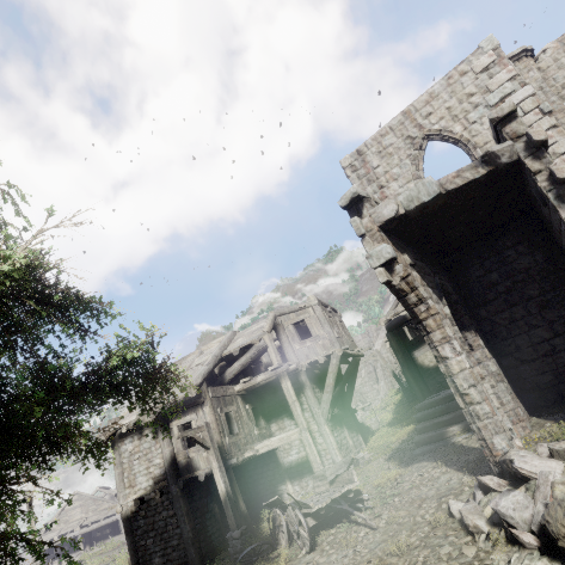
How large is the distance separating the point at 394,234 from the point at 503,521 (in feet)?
19.9

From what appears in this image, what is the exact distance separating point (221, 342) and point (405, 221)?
11.8 meters

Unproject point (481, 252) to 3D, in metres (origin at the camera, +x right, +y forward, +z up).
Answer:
(6.32, 12.53, 0.88)

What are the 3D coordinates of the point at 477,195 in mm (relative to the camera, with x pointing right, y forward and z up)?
(4417, 9073, 1935)

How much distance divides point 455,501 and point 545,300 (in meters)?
7.06

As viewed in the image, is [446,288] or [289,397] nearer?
[446,288]

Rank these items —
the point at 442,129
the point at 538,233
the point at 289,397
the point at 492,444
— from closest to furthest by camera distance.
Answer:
the point at 492,444, the point at 538,233, the point at 442,129, the point at 289,397

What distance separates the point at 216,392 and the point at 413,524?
9.47 metres

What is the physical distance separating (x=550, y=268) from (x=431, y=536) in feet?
27.9

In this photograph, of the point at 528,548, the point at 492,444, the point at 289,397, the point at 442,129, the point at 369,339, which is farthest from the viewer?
the point at 369,339

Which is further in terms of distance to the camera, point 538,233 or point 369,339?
point 369,339

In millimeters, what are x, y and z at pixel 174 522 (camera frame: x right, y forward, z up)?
(-4067, 13559, -9077)

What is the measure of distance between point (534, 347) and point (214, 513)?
1325 cm

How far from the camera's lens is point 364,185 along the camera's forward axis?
49.6ft

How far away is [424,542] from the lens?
6716 millimetres

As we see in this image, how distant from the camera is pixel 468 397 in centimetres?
782

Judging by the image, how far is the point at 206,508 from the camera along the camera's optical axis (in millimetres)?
14688

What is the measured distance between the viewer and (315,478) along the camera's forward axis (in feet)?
39.9

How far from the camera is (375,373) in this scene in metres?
45.3

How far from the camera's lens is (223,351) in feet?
57.4

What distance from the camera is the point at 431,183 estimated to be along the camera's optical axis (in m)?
8.18

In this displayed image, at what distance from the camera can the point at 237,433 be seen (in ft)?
50.3

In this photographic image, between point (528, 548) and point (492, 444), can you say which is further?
point (492, 444)
